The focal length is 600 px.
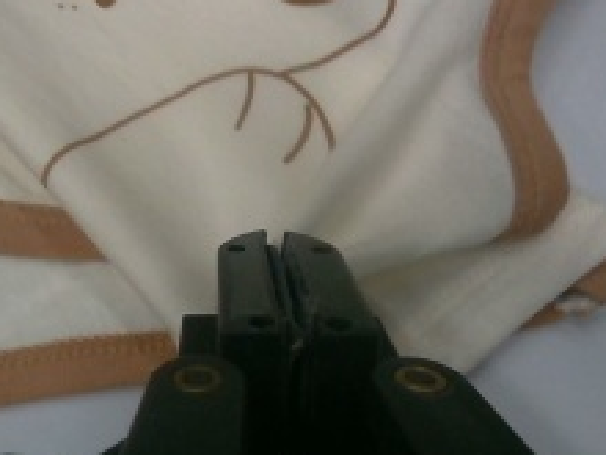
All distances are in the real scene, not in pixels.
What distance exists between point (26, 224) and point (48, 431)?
0.146 ft

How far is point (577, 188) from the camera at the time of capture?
4.88 inches

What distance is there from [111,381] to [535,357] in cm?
8.0

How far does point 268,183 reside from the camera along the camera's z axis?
0.115 metres

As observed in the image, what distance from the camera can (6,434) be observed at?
108 millimetres

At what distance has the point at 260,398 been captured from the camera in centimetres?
7.7

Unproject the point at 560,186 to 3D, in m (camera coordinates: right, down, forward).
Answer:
(0.043, -0.007, 0.109)

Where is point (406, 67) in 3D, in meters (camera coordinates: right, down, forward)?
(0.021, -0.033, 0.129)

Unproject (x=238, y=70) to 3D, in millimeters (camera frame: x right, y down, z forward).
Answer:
(-14, -34, 131)

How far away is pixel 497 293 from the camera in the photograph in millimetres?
102

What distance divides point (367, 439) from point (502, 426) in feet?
0.056

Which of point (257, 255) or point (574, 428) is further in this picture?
point (574, 428)

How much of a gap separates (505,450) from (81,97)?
4.09 inches

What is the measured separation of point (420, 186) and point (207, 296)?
4.3cm

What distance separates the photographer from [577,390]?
4.66 inches

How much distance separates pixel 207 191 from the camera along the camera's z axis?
4.45 inches

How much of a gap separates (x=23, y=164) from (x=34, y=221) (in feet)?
0.042

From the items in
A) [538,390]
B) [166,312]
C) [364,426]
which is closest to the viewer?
[364,426]

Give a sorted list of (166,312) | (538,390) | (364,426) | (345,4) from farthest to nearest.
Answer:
(345,4), (538,390), (166,312), (364,426)

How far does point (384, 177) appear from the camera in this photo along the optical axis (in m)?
0.114

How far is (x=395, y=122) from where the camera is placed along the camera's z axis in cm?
12.0

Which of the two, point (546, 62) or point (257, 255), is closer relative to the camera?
point (257, 255)
